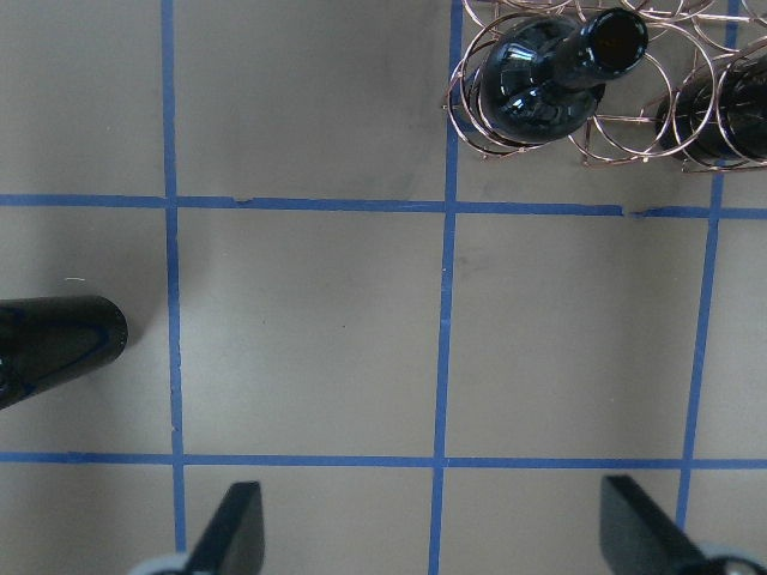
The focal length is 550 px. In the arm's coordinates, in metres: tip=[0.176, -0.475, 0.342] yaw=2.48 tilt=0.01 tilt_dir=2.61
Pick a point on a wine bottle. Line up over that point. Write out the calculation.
Wine bottle: pixel (544, 72)
Spot straight below the gripper: (396, 316)
Offset right in the image ≈ 0.073 m
Offset up in the image ≈ 0.157 m
Image right, in the arm's axes = (cos(yaw), sin(yaw)) = (cos(2.48), sin(2.48)) = (-0.789, 0.614)
Image up, in the arm's axes = (-sin(yaw), cos(yaw)) = (-0.614, -0.789)
Move = offset right × image right + offset up × image up = 0.073 × (-0.789, 0.614) + 0.157 × (-0.614, -0.789) = (-0.154, -0.079) m
Target = tip + move = (0.176, -0.475) + (-0.154, -0.079) = (0.022, -0.554) m
Distance to move = √((-0.154)² + (-0.079)²) = 0.173 m
Already lined up (within 0.02 m)? 0.173 ≥ 0.02, so no
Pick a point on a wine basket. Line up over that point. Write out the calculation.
Wine basket: pixel (632, 134)
Spot straight below the gripper: (396, 316)
Offset right in the image ≈ 0.207 m
Offset up in the image ≈ 0.159 m
Image right, in the arm's axes = (cos(yaw), sin(yaw)) = (cos(2.48), sin(2.48)) = (-0.789, 0.614)
Image up, in the arm's axes = (-sin(yaw), cos(yaw)) = (-0.614, -0.789)
Move = offset right × image right + offset up × image up = 0.207 × (-0.789, 0.614) + 0.159 × (-0.614, -0.789) = (-0.261, 0.002) m
Target = tip + move = (0.176, -0.475) + (-0.261, 0.002) = (-0.085, -0.473) m
Distance to move = √((-0.261)² + 0.002²) = 0.261 m
Already lined up (within 0.02 m)? 0.261 ≥ 0.02, so no
